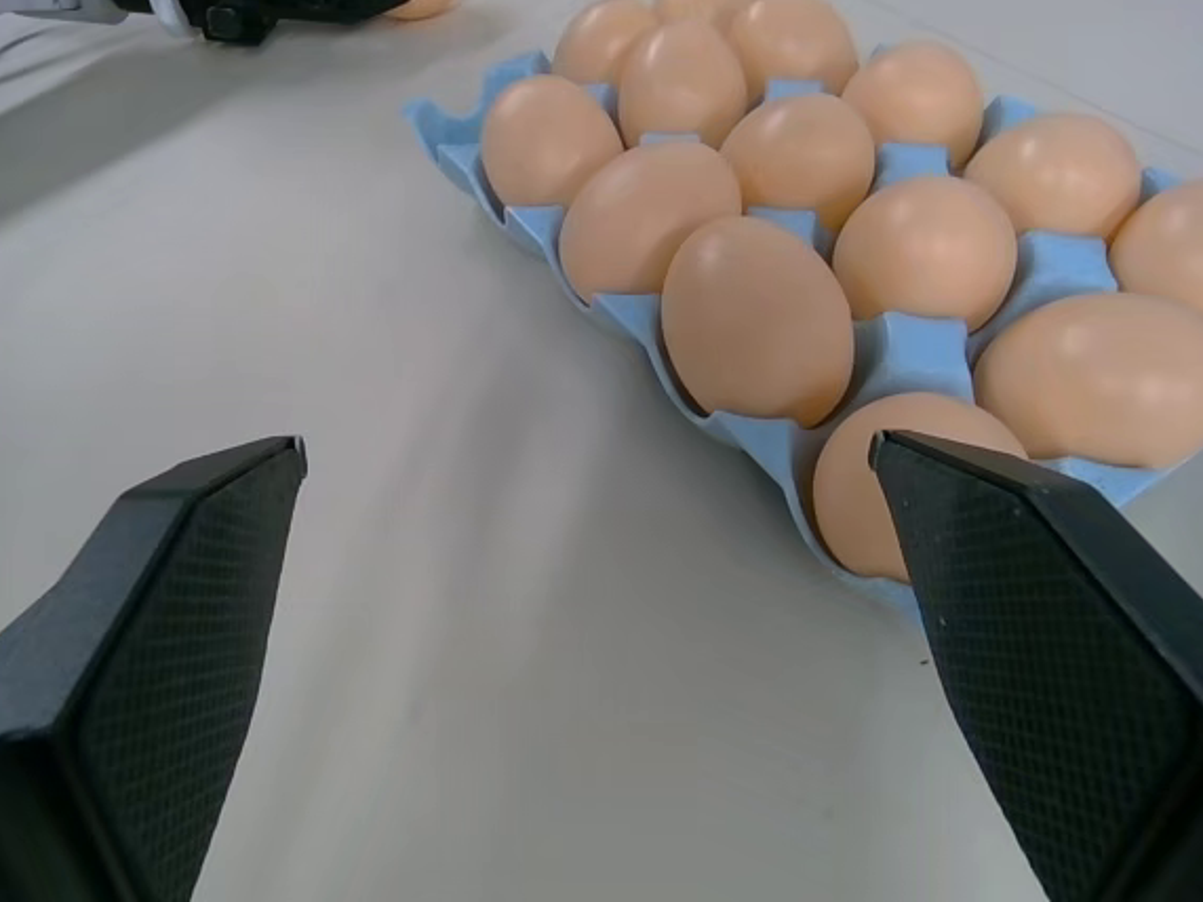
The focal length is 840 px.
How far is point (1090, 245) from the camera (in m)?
0.20
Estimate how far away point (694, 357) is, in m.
0.18
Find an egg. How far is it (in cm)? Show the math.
Location: (757, 327)
Edges: (662, 322), (850, 322)
Size in the image = 850 - 662 = 188 px
Actual size ~ 4.1 cm
Distance from the camera = focal length * actual size / size in the image = 840 * 4.1 / 188 = 18.3 cm
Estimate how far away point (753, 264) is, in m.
0.18
